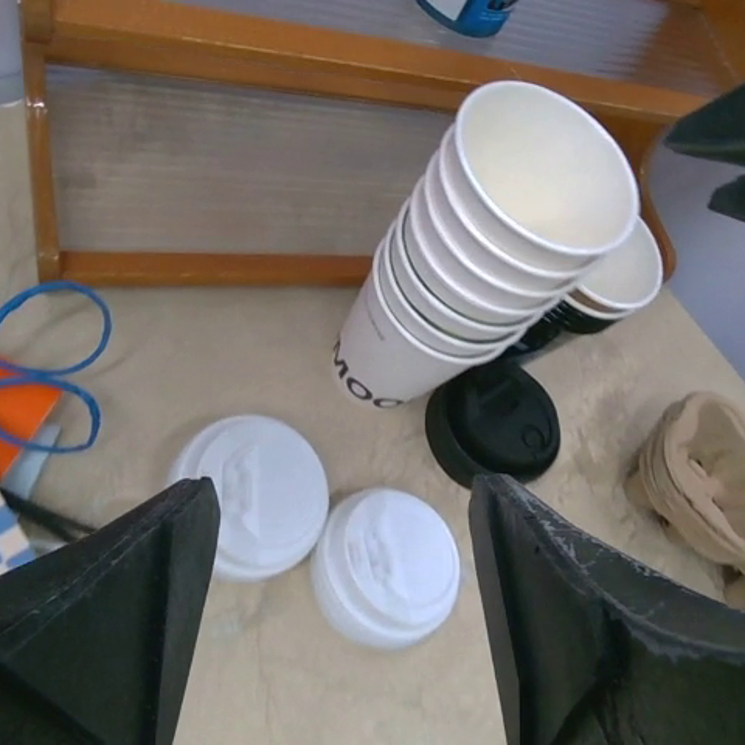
The actual distance between the round black plastic lid at 492,415 and the paper cup at 547,190 is close to 16.5 cm.
Of the paper cup at 547,190 and the round black plastic lid, the lower depth value goes to the paper cup.
For the paper cup at 547,190, the width is 8.7 cm.
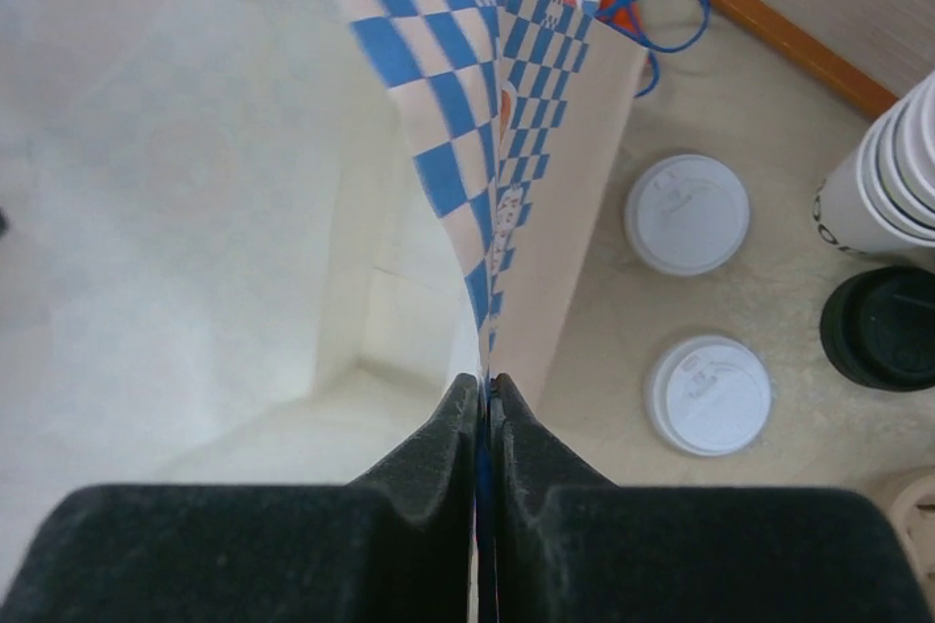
For the white lid at 687,204, the width is 8.8 cm.
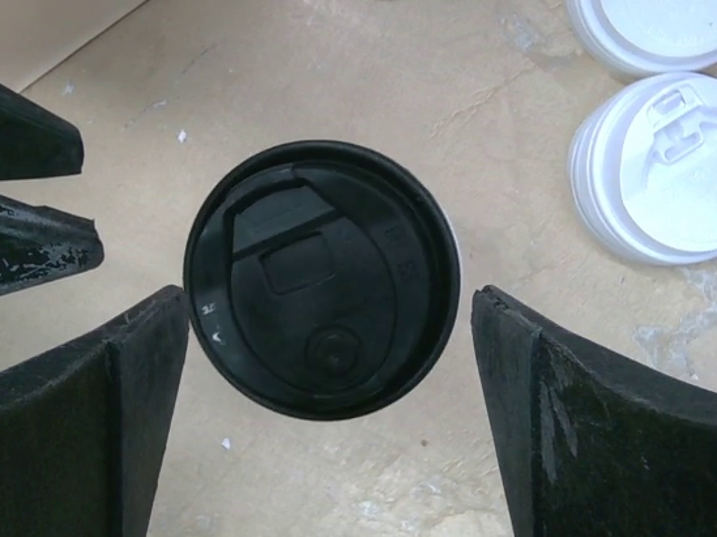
For the black lid at 323,263, the width is 8.1 cm.
